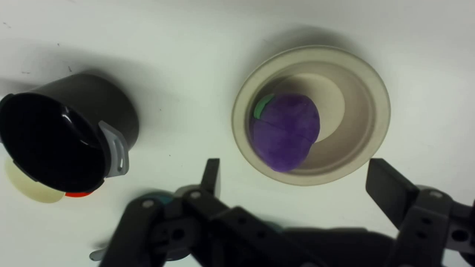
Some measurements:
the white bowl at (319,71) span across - 158 mm
